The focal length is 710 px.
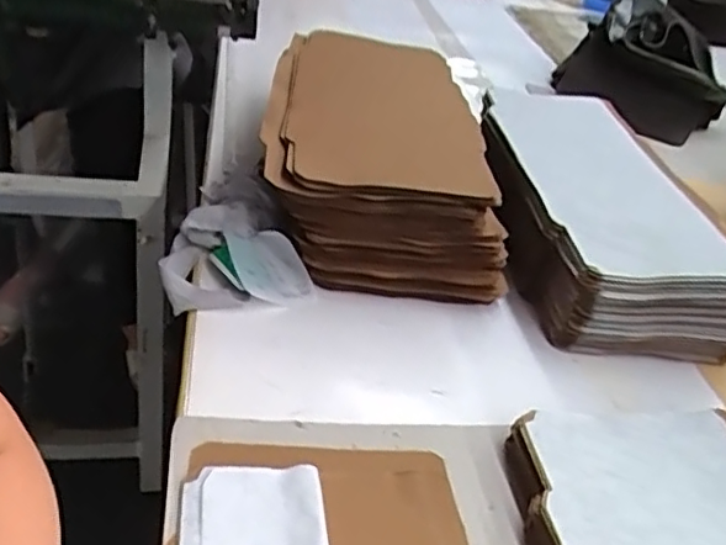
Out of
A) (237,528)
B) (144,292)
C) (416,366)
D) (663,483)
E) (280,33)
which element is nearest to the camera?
(237,528)

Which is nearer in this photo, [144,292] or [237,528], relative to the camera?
[237,528]

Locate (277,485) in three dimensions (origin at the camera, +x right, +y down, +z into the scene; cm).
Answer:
(-5.4, 13.6, 45.2)

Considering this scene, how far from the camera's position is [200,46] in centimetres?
99.2

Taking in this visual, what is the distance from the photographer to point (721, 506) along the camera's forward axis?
0.471 metres

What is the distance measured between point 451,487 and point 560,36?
1.017m

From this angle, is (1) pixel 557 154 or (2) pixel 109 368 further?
(2) pixel 109 368

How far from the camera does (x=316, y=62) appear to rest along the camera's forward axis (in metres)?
0.854

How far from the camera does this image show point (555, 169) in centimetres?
90.9

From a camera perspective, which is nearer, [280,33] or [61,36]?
[61,36]

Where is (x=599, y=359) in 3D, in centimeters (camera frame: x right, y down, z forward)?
(20.7, 7.6, 61.8)

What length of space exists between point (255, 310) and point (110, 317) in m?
0.854

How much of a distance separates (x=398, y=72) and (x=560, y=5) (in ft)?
2.303

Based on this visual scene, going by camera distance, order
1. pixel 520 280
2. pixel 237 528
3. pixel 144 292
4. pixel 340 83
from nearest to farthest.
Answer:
pixel 237 528, pixel 520 280, pixel 340 83, pixel 144 292

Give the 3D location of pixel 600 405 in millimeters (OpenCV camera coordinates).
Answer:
(185, 103, 549)

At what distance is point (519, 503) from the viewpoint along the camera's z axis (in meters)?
0.482

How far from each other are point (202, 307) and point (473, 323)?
9.46 inches

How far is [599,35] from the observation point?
1.081 m

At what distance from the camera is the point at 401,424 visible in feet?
1.725

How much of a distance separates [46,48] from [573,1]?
95.3 cm

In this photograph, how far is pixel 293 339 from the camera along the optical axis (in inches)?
22.77

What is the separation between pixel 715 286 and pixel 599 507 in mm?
256

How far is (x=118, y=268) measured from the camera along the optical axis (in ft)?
4.295
